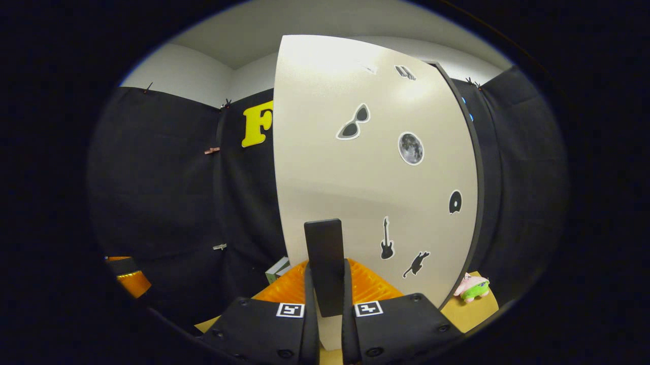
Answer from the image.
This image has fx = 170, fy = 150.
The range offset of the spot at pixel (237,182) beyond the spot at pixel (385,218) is 43.3 cm.
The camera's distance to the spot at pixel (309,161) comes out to 15.8 cm.
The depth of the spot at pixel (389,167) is 16.0 cm.
